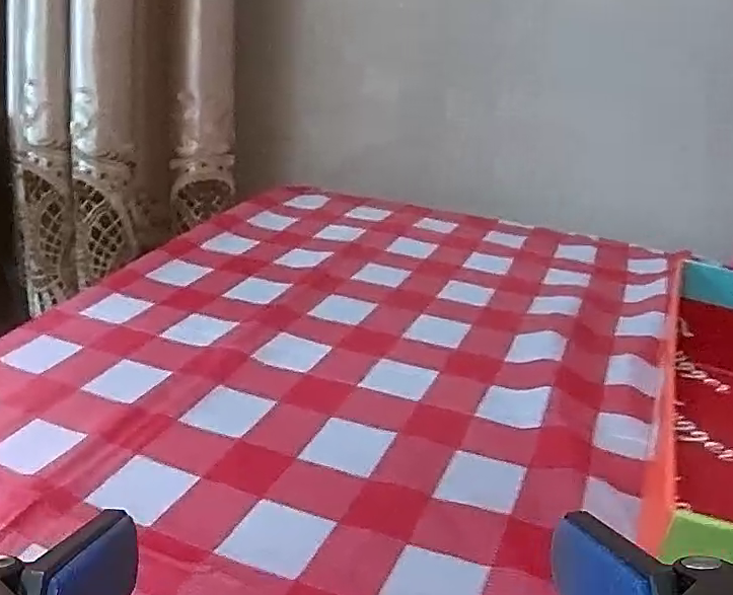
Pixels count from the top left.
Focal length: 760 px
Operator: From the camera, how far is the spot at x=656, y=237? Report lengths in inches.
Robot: The depth is 24.6 in.
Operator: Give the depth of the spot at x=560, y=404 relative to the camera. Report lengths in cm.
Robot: Close to 34.3 cm.
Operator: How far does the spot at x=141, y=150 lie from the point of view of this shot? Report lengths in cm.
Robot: It's about 64.6 cm away.
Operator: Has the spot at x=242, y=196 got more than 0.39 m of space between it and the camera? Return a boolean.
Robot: True
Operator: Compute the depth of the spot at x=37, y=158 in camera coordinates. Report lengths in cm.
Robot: Maybe 62.1 cm.
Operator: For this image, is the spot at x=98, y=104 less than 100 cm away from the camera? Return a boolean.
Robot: True
